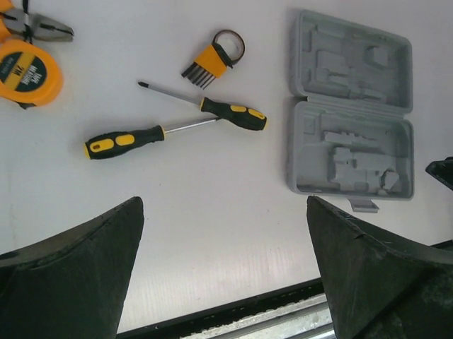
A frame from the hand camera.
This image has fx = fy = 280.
Query: If the camera pans left, will the case seen at <351, 135> drift toward the middle of the frame?
Result: no
Query: To protect a centred gripper from the case seen at <351, 135>, on which side should a bumper pad go, left or right?
Result: right
